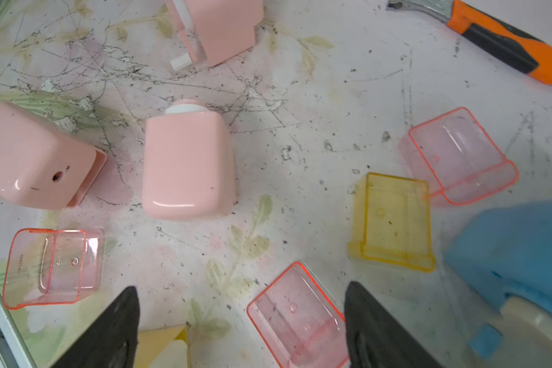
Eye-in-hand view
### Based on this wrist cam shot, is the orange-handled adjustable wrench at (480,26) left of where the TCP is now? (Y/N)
N.

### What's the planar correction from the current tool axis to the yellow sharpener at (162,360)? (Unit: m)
You'd go 0.044 meters to the left and 0.083 meters down.

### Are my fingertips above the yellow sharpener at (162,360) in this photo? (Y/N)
Y.

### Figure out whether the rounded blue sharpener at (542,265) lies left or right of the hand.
The answer is right.

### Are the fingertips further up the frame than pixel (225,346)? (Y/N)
Y.

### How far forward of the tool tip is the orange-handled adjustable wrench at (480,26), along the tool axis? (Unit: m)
About 0.200 meters, forward only.

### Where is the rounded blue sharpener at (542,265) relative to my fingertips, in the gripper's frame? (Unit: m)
The TCP reaches the rounded blue sharpener at (542,265) after a tool-frame translation of 0.156 meters to the right, 0.025 meters down and 0.036 meters forward.

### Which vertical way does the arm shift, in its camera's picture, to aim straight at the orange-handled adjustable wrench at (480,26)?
Move the hand up.

